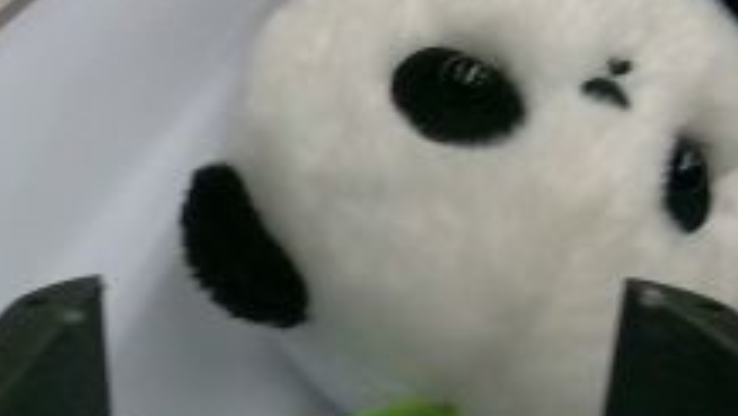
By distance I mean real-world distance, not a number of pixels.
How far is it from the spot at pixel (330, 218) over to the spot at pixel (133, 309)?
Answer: 10.0 cm or so.
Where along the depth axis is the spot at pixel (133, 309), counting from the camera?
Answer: It's roughly 21.7 cm from the lens.
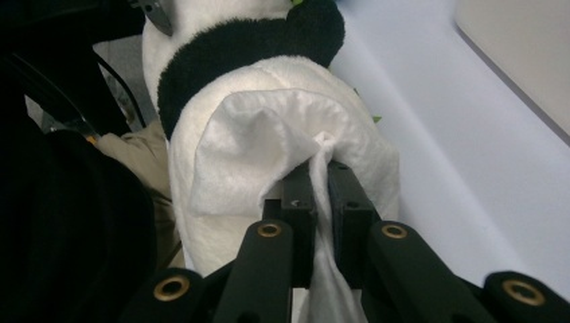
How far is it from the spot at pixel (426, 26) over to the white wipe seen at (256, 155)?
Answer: 30.2 cm or so.
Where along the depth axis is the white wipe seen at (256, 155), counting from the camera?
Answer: It's roughly 9.8 cm from the lens.
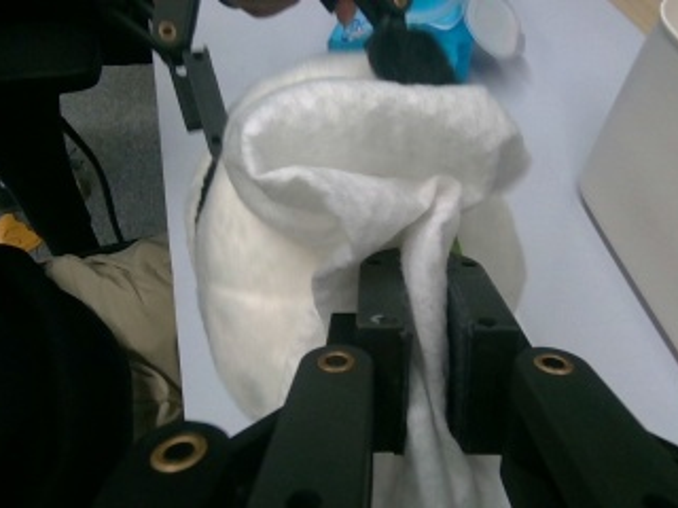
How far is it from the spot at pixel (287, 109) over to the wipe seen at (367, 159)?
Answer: 1.9 cm or so.
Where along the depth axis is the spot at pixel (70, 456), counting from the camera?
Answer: It's roughly 32.8 cm from the lens.
